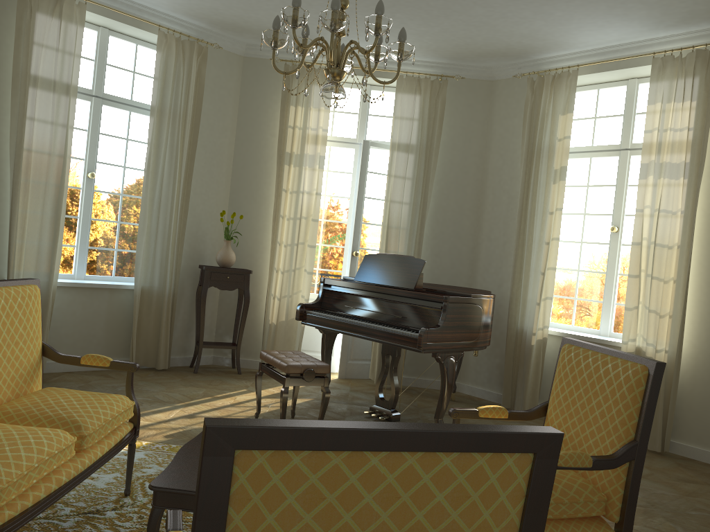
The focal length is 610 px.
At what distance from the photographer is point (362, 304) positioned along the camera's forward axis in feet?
17.4

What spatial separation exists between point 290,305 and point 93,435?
4.16 meters

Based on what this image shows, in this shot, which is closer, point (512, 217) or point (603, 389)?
point (603, 389)

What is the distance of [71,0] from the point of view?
5470 mm

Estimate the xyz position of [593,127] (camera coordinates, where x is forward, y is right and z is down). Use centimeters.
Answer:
(629, 244, -142)

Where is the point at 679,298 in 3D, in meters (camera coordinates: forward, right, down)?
(5.16, 2.73, 0.27)

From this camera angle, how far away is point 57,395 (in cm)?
286

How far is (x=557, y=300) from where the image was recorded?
21.2 feet

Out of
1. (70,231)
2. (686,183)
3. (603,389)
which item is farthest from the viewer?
(70,231)

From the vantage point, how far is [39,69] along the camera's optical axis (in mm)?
5365

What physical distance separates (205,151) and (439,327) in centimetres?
352

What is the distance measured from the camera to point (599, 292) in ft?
20.1

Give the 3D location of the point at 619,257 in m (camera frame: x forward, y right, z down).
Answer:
(5.99, 2.57, -0.08)

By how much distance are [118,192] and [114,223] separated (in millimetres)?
319

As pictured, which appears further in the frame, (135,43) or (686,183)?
(135,43)

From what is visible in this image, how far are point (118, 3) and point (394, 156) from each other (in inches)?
122

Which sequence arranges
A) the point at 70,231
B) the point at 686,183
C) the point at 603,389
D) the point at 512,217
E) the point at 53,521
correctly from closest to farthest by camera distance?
1. the point at 603,389
2. the point at 53,521
3. the point at 686,183
4. the point at 70,231
5. the point at 512,217

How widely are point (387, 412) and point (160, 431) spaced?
192cm

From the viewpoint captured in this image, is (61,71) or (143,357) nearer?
(61,71)

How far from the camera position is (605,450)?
255 centimetres

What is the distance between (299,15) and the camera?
275 cm

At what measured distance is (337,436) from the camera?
1.03 metres

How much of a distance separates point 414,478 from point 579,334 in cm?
532
